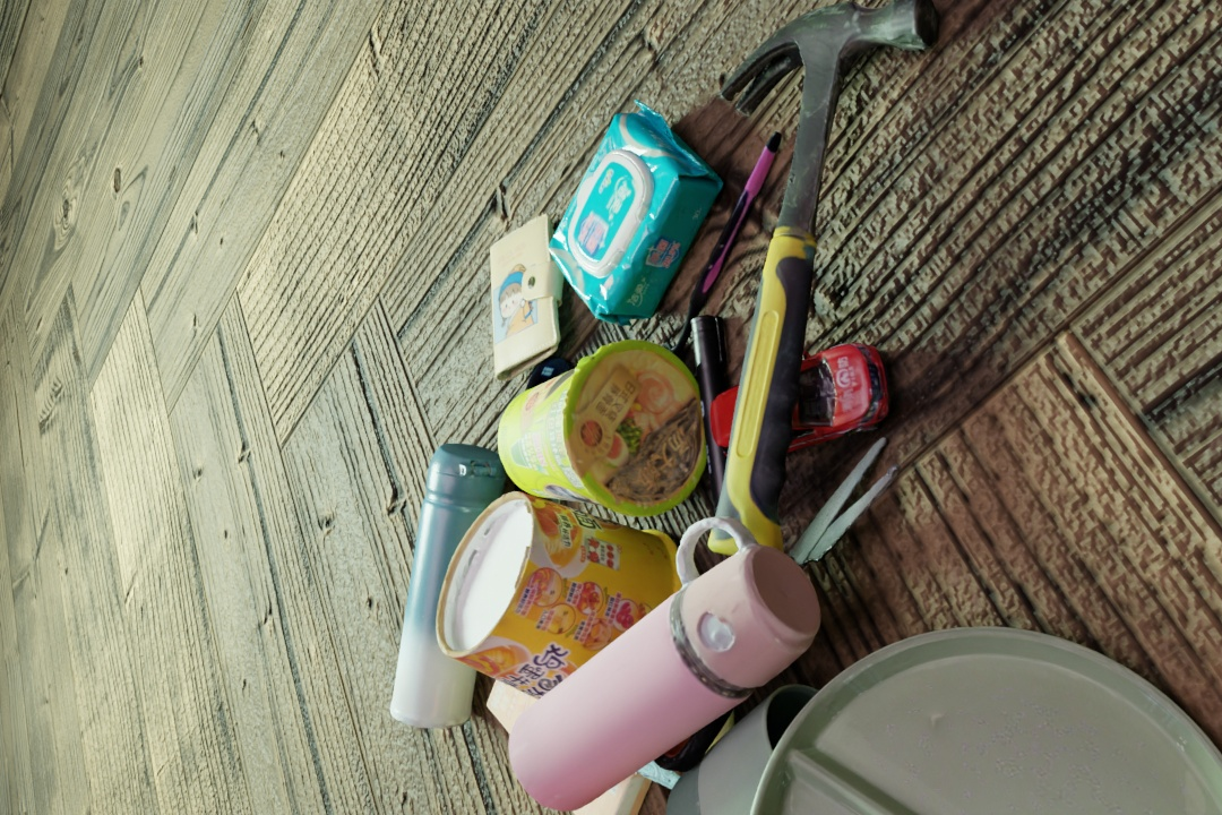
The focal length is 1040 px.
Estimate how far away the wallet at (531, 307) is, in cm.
81.7
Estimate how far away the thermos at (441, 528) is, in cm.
82.9
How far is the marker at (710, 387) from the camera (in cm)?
66.9
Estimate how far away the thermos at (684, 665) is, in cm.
55.7
